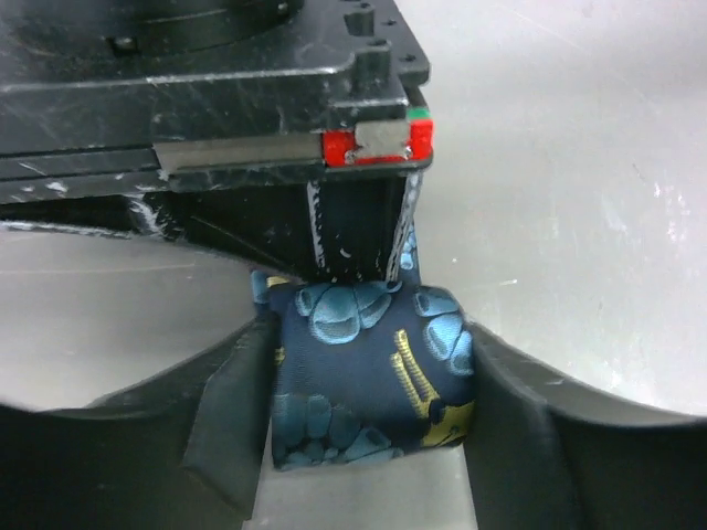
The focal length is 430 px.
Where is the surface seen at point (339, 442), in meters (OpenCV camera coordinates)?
(-0.005, 0.044, 0.107)

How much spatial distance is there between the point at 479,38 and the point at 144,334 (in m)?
0.188

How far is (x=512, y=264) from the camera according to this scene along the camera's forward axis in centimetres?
17.1

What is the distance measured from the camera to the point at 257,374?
0.113 metres

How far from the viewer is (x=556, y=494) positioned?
0.064m

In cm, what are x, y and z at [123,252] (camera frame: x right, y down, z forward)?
(-9.2, -0.5, 16.7)

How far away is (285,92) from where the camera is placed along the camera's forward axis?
0.067 m

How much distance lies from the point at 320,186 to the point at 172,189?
0.122 ft

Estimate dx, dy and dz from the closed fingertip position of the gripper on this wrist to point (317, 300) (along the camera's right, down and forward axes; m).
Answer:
(-0.013, -0.009, -0.028)

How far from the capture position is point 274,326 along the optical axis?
5.17 inches

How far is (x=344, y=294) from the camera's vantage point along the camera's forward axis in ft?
0.402

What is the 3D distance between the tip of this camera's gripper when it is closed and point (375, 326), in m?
0.034

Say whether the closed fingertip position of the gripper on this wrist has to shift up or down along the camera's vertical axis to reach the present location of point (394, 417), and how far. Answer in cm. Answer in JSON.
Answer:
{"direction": "down", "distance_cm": 1.9}

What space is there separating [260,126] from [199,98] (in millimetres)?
10

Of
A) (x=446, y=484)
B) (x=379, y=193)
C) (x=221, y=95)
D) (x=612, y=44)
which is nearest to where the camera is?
(x=221, y=95)

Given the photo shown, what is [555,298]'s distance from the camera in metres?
0.169

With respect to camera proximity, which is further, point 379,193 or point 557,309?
point 557,309

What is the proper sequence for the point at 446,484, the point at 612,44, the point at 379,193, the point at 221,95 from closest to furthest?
1. the point at 221,95
2. the point at 379,193
3. the point at 446,484
4. the point at 612,44

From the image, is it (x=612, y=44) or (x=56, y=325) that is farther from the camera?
(x=612, y=44)

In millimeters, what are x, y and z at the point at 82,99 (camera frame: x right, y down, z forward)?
(-42, -25, 64)

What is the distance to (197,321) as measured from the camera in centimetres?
16.2

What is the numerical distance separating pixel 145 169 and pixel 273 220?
42 millimetres

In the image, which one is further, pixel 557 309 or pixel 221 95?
pixel 557 309

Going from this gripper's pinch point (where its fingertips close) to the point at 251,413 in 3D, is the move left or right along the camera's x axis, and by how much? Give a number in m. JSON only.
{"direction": "left", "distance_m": 0.028}

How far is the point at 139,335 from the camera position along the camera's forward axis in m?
0.161

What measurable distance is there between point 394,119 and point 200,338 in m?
0.121

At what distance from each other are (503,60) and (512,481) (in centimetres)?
17.5
